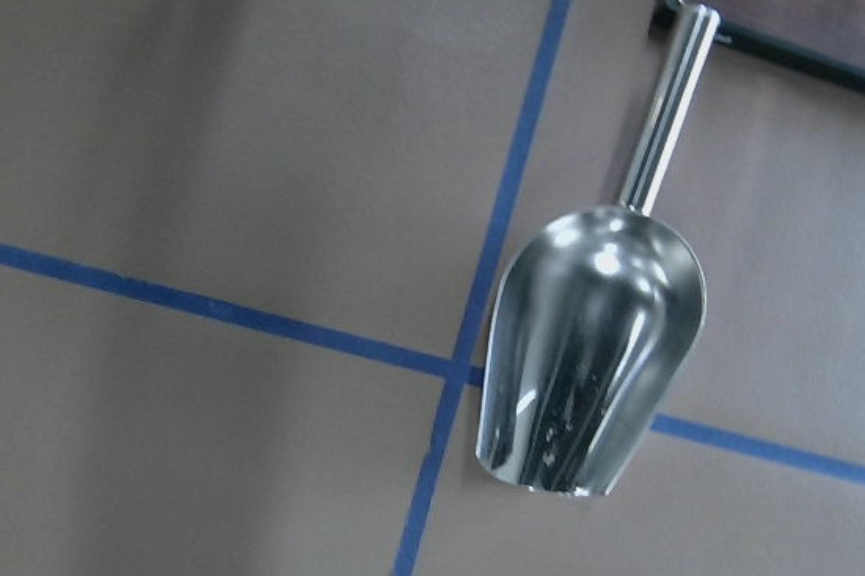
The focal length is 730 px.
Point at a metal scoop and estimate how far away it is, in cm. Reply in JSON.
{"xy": [598, 314], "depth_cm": 33.8}
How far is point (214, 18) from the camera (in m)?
0.35
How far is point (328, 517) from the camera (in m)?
0.36
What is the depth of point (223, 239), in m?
0.35
